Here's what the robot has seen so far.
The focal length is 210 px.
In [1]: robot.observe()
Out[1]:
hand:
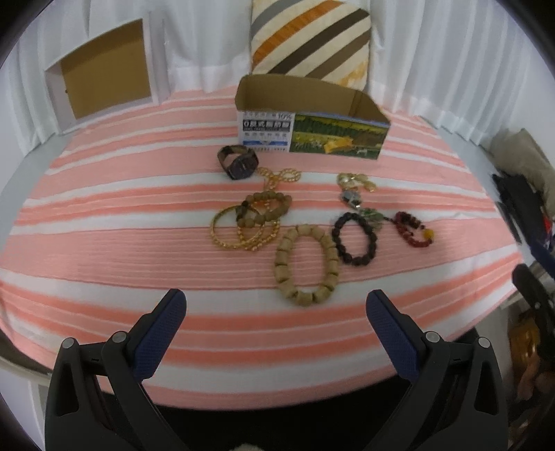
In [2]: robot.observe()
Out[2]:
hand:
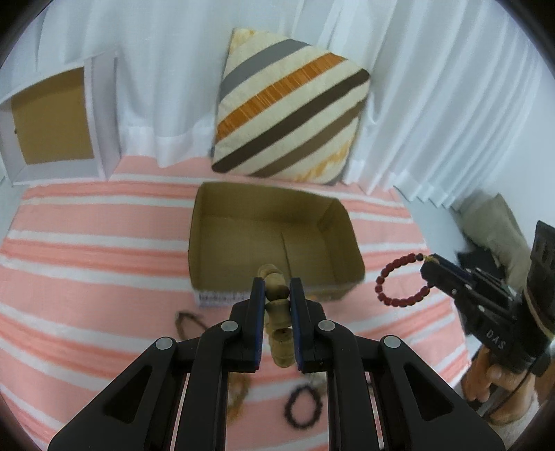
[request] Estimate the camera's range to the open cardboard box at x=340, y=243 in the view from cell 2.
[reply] 426 millimeters.
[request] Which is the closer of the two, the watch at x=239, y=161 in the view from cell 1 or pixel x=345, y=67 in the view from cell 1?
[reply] The watch at x=239, y=161 in the view from cell 1.
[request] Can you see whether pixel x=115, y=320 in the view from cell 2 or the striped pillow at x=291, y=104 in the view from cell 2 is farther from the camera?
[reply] The striped pillow at x=291, y=104 in the view from cell 2.
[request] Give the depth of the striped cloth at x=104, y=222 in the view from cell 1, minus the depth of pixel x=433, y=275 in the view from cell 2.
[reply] 93 millimeters.
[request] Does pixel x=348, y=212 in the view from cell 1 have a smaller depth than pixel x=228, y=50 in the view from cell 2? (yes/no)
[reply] Yes.
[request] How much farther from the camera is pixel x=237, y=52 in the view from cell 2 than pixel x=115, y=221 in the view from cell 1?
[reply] 103 millimeters.
